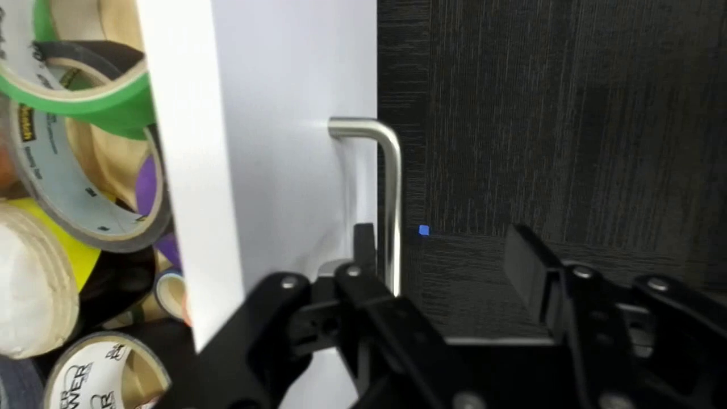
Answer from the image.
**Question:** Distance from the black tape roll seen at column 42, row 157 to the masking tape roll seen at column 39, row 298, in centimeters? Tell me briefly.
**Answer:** approx 8.1 centimeters

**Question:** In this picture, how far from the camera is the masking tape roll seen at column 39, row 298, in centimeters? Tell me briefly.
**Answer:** Maybe 23.3 centimeters.

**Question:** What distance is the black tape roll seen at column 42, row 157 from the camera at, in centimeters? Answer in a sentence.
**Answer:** I'd say 21.4 centimeters.

